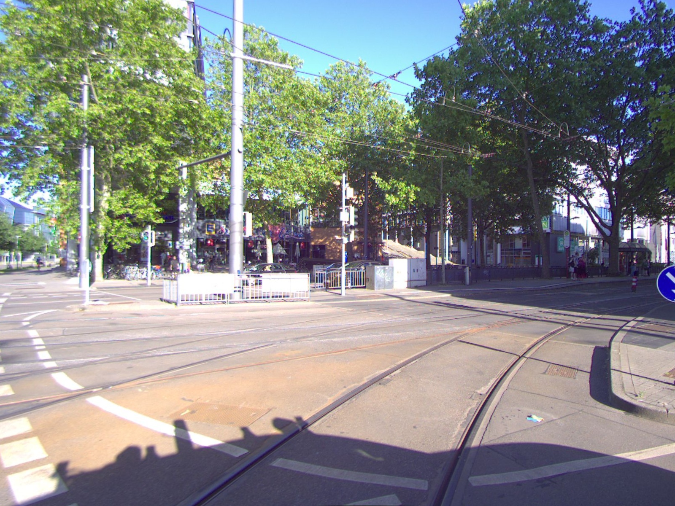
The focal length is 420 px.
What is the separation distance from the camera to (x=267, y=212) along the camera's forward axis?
34992 millimetres

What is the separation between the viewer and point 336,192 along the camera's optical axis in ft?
135

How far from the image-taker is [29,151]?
31164 mm

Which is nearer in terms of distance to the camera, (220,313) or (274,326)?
(274,326)

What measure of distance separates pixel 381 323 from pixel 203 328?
12.5 ft

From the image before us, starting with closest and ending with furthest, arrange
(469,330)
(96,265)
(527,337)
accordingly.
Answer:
(527,337) → (469,330) → (96,265)

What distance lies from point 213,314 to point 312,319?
9.18ft

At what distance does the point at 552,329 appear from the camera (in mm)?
8295

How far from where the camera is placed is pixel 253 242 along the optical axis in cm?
6426

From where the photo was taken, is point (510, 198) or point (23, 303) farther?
point (510, 198)

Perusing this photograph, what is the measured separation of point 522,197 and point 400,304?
4452 centimetres

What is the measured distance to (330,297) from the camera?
48.0 feet

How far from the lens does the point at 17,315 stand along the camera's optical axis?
10760mm

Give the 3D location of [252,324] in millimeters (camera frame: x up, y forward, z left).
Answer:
(-1496, 9190, 1837)

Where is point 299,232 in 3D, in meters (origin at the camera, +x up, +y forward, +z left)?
(3.25, 68.78, 6.12)

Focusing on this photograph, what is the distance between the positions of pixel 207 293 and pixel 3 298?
6427mm

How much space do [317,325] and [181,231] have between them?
37.8 m

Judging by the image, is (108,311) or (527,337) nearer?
(527,337)

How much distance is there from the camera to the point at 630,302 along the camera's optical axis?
1339 cm

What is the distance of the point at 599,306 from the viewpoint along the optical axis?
12.3 metres

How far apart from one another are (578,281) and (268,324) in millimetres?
21570

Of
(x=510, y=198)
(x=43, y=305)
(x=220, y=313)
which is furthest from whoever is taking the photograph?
(x=510, y=198)

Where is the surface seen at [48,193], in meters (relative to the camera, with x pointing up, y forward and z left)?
(3.55, 27.25, 17.93)
